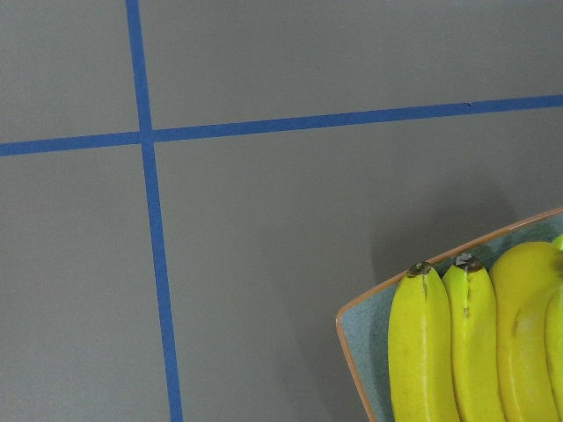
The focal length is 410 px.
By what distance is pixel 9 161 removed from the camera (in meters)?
0.328

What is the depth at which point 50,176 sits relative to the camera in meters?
0.330

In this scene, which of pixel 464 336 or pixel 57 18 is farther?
pixel 57 18

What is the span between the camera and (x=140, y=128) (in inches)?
13.05

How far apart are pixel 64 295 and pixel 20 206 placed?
81mm

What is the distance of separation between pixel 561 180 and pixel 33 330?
1.510 feet

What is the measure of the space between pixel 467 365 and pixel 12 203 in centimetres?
36.3

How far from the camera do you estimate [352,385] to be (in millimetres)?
347

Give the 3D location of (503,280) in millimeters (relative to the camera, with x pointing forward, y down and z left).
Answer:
(271, 45, -147)

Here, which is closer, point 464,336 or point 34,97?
point 464,336

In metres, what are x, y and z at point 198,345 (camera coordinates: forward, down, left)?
(0.341, 0.110, 0.069)

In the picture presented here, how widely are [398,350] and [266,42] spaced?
0.255 meters

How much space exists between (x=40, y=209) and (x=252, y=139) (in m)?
0.181

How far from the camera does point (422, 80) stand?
0.339m

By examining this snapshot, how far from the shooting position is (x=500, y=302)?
27.4 centimetres

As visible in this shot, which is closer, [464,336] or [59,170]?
[464,336]

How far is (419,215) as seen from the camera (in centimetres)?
34.4

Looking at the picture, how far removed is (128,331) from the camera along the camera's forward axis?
0.338 meters

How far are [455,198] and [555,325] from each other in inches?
4.68

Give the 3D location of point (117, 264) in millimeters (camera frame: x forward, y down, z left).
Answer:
(335, 42, 135)

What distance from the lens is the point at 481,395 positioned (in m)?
0.277
